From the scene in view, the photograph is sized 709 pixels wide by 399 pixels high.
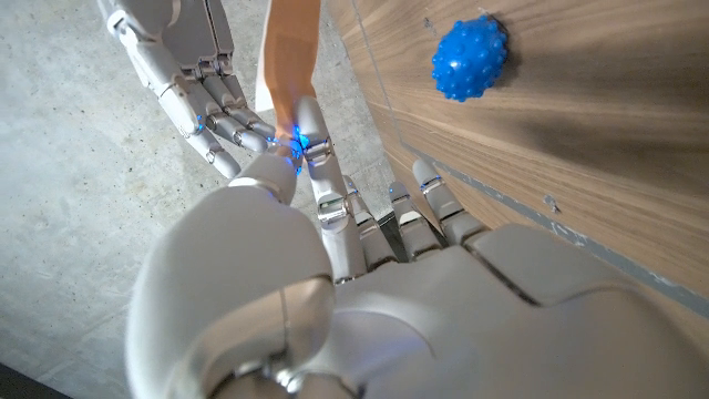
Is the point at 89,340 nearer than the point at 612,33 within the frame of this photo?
No

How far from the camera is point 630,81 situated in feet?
0.480

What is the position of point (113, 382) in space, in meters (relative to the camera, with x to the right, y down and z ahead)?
(-0.936, 0.647, 0.979)

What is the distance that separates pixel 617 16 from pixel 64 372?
1.576 metres

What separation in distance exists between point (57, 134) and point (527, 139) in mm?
1050

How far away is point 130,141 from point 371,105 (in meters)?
0.699

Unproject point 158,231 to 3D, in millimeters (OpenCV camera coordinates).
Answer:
(-625, 76, 809)

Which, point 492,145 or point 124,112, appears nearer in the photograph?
point 492,145

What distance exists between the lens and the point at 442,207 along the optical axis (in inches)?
5.36

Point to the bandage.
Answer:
(290, 55)

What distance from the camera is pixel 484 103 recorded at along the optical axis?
273mm

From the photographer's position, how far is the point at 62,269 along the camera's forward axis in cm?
78.6

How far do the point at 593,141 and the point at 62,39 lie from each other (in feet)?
3.339

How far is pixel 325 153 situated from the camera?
127mm

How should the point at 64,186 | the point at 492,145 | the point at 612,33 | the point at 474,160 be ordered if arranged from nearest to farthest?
the point at 612,33
the point at 492,145
the point at 474,160
the point at 64,186

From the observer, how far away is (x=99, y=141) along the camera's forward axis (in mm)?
685

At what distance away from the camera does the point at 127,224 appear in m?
0.781

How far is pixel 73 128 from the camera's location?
2.171 feet
